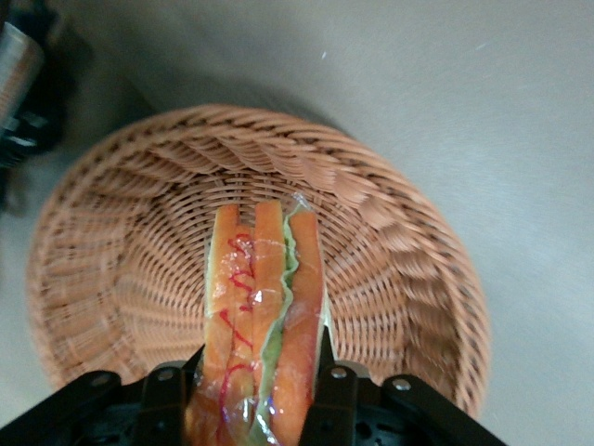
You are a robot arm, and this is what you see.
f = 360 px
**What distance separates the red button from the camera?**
red button not visible

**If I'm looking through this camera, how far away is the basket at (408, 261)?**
roughly 21.4 cm

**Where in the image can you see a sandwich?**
(264, 317)

